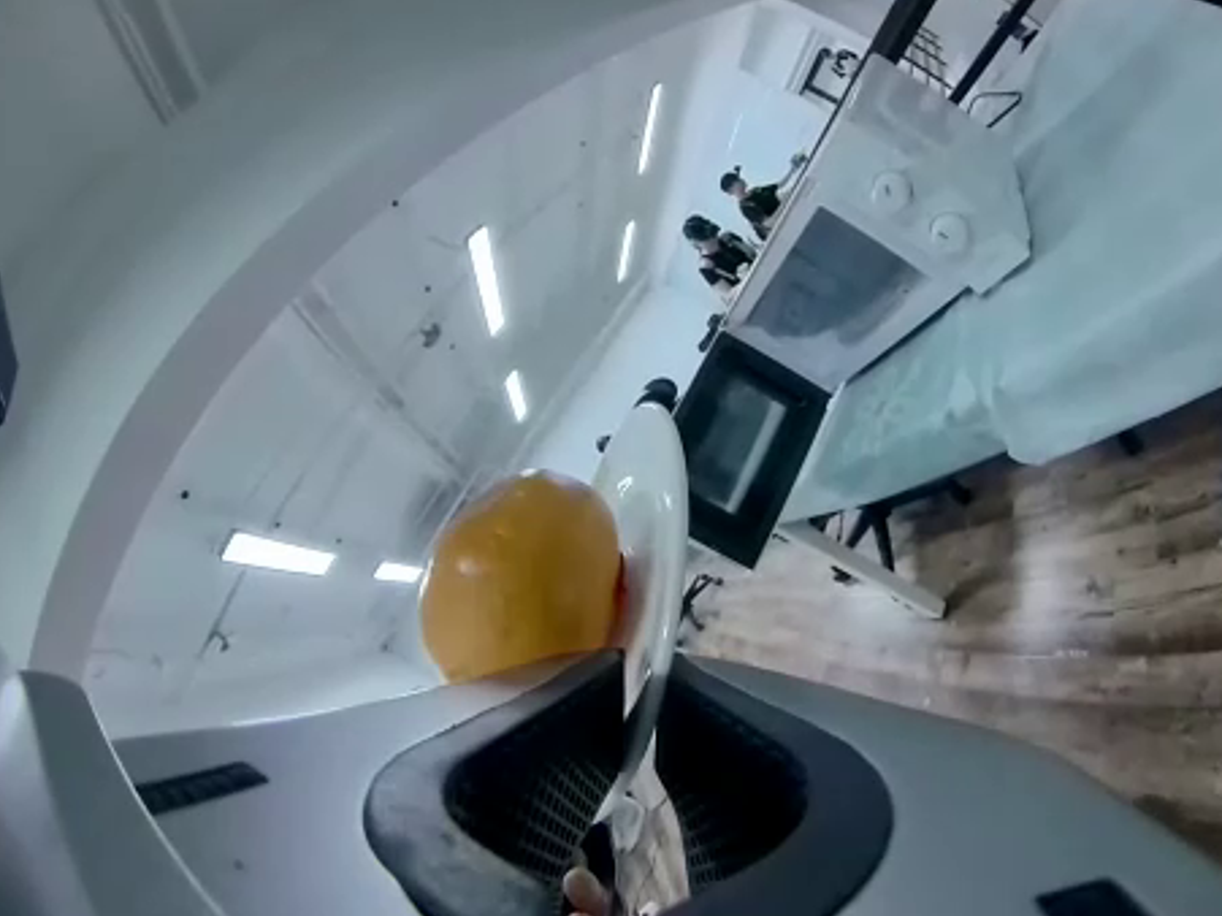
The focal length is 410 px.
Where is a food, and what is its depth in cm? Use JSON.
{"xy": [521, 584], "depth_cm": 9.2}
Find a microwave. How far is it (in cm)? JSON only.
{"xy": [906, 212], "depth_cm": 34.8}
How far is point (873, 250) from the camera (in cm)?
43.5
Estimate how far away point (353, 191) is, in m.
0.946
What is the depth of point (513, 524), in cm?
9.6
